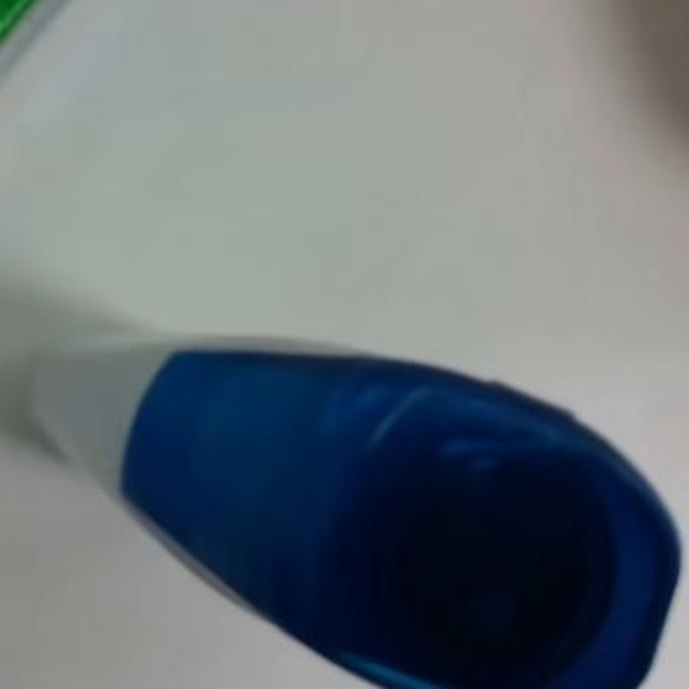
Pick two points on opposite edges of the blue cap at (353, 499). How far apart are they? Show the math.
Actual size ~ 6.0 cm
Edge pixels: (138, 411), (662, 626)
Size in the image = sqrt((662 - 138)**2 + (626 - 411)**2) = 566 px
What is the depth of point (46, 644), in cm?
25.9
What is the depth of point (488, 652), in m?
0.113
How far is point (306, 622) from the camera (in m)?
0.116
